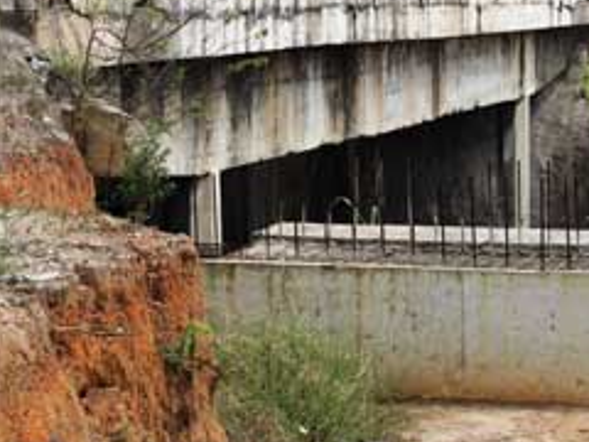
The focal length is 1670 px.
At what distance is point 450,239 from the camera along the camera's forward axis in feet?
55.0

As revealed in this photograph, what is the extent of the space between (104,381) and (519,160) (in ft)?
65.5

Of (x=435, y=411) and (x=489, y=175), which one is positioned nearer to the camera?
(x=435, y=411)

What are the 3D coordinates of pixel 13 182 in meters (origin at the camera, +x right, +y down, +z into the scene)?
(-2.00, -0.27, 11.90)

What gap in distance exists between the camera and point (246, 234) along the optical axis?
22.1 metres

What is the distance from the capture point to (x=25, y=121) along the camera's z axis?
40.8 ft

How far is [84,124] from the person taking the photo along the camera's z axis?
522 inches

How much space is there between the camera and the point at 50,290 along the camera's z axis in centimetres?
821

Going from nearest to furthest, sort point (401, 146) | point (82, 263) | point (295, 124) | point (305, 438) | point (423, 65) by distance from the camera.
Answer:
point (82, 263)
point (305, 438)
point (295, 124)
point (423, 65)
point (401, 146)

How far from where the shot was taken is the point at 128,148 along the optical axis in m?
13.3

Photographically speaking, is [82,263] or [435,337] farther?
[435,337]

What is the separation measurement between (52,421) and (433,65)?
51.4 ft

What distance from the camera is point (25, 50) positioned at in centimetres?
1313

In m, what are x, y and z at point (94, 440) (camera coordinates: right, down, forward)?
(-0.96, 1.05, 8.10)

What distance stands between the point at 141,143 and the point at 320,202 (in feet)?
39.8

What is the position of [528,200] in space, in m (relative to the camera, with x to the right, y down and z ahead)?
(4.00, -0.36, 28.34)

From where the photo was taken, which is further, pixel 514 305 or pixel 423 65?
pixel 423 65

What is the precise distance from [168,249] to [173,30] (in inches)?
218

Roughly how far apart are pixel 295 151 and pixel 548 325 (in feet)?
15.1

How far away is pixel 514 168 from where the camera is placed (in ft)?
90.2

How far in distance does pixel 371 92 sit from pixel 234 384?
364 inches

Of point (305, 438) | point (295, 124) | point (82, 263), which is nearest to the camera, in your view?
point (82, 263)

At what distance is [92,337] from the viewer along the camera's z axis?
8362mm
